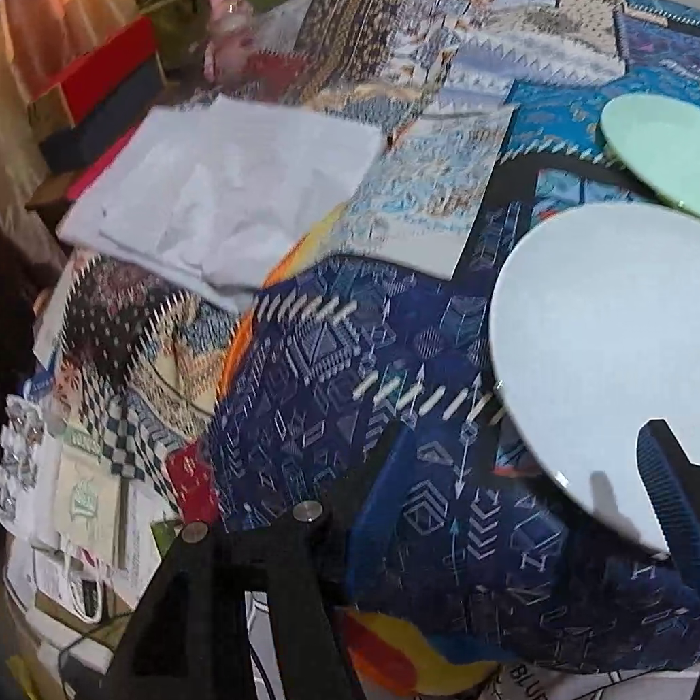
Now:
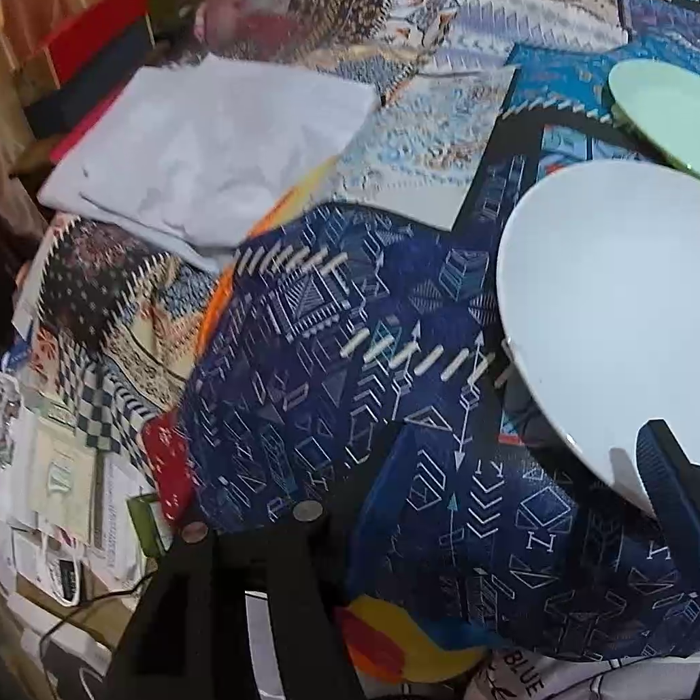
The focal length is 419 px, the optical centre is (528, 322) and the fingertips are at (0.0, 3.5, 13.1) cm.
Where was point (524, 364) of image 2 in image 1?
[512, 405]
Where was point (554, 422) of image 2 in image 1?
[540, 456]
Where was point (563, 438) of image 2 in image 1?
[548, 471]
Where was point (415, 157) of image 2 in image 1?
[419, 205]
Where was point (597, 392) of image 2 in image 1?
[583, 427]
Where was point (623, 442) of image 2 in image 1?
[607, 468]
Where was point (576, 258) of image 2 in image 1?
[566, 301]
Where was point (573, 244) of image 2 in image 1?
[563, 288]
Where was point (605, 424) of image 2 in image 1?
[590, 456]
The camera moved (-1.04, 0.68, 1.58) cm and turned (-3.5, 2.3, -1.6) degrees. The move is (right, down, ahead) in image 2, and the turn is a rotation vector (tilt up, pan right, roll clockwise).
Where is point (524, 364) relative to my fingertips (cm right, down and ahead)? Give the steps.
Same point in image 1: (512, 405)
Lens distortion: small
With the camera's turn undone = (512, 405) rotated by (3.5, -2.3, 1.6) degrees = (493, 378)
Disparity in x = 493 - 524 = -31 px
Pixels from centre = 493 - 528 = -35 px
Depth = (focal length * move right - pixels from centre * move ahead) / disparity = (419 * (-1.04) - (-35) * 1.58) / (-31) = (-435.76 - (-55.3)) / (-31) = -380.46 / (-31) = 12.3 cm
Right of the camera = (x - centre x) * depth / focal length = (524 - 528) * 12.3 / 419 = -0.1 cm
Down from the camera = (y - centre y) * depth / focal length = (364 - 322) * 12.3 / 419 = 1.2 cm
From the fingertips = (right, down, depth) - fingertips = (-0.1, 1.2, 12.3) - (0.0, 3.5, 13.1) = (-0.1, -2.3, -0.8) cm
Between the fingers? no
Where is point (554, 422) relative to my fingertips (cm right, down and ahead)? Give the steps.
Same point in image 1: (540, 456)
Lens distortion: small
With the camera's turn undone = (540, 456) rotated by (3.5, -2.3, 1.6) degrees = (520, 428)
Disparity in x = 520 - 554 = -34 px
Pixels from centre = 520 - 528 = -8 px
Depth = (focal length * move right - pixels from centre * move ahead) / disparity = (419 * (-1.04) - (-8) * 1.58) / (-34) = (-435.76 - (-12.64)) / (-34) = -423.12 / (-34) = 12.4 cm
Right of the camera = (x - centre x) * depth / focal length = (554 - 528) * 12.4 / 419 = 0.8 cm
Down from the camera = (y - centre y) * depth / focal length = (422 - 322) * 12.4 / 419 = 3.0 cm
From the fingertips = (right, down, depth) - fingertips = (0.8, 3.0, 12.4) - (0.0, 3.5, 13.1) = (0.8, -0.5, -0.7) cm
Between the fingers? yes
